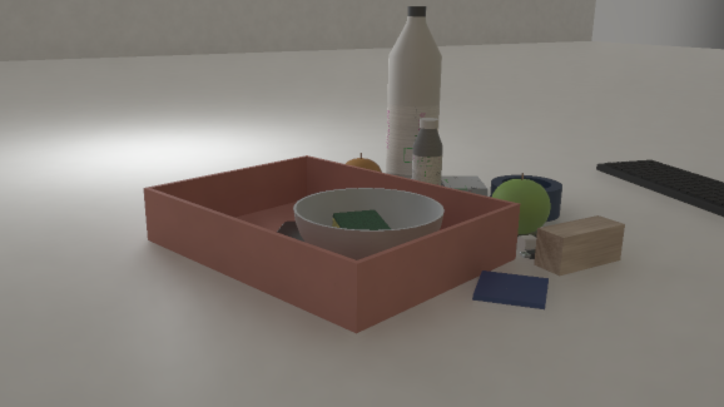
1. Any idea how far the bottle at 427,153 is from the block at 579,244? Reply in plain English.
In the real scene, the bottle at 427,153 and the block at 579,244 are separated by 32.2 centimetres, point to point.
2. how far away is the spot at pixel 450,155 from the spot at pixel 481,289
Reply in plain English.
The spot at pixel 481,289 and the spot at pixel 450,155 sit about 74.9 centimetres from each other.
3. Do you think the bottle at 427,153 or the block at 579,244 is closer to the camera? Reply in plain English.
Between the bottle at 427,153 and the block at 579,244, the lens is nearest to the block.
